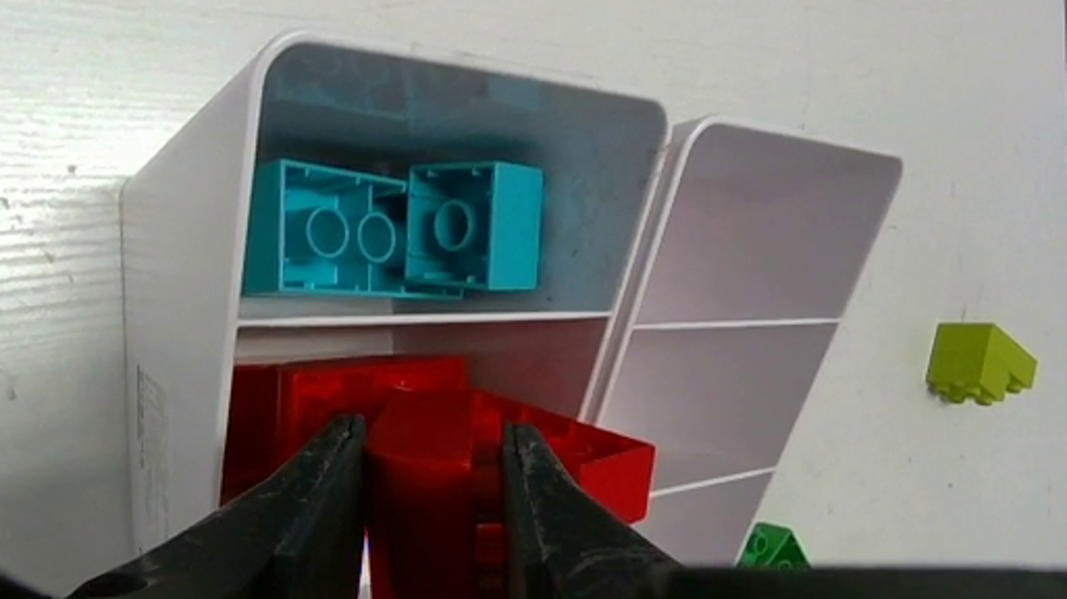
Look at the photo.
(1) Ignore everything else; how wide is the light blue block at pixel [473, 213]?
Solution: About 36 mm
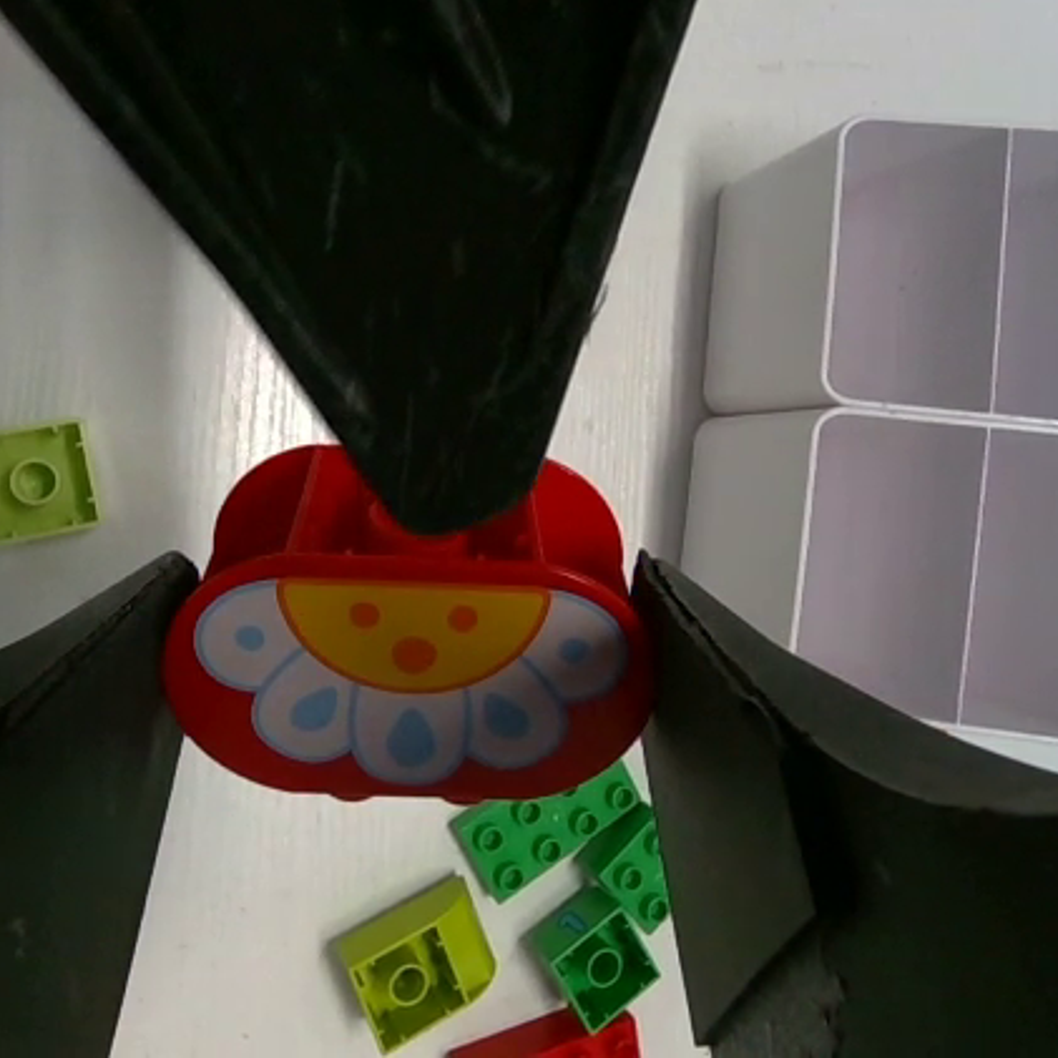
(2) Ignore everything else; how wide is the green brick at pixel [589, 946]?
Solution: About 33 mm
